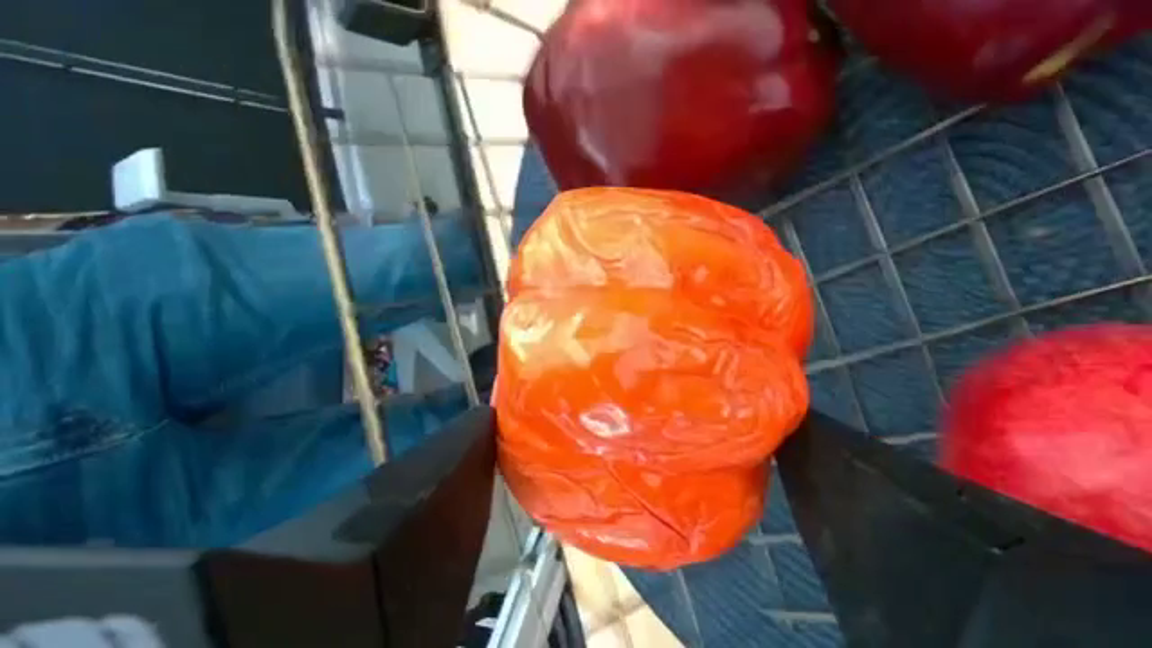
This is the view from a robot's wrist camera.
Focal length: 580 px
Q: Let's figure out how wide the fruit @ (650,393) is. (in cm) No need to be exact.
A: 5 centimetres.
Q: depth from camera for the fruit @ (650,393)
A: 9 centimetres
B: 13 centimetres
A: A
